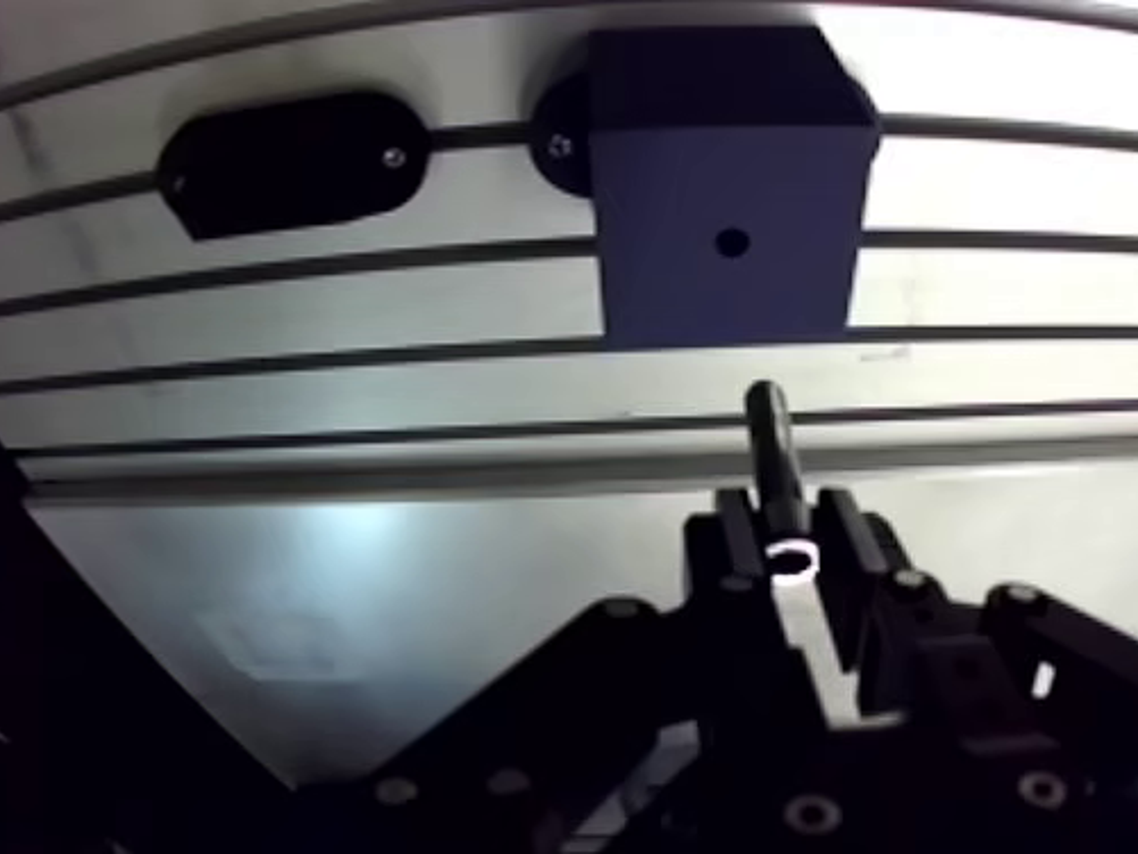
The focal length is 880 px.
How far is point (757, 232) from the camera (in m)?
0.233
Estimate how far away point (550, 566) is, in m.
0.457
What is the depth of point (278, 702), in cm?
59.2
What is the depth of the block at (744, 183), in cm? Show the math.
Actual size ≈ 7.4 cm
Edge pixels: (589, 190), (868, 179)
Size in the image = √((868 - 589)² + (190 - 179)²) = 279 px
Distance = focal length · actual size / size in the image = 880 · 7.4 / 279 = 23.3 cm
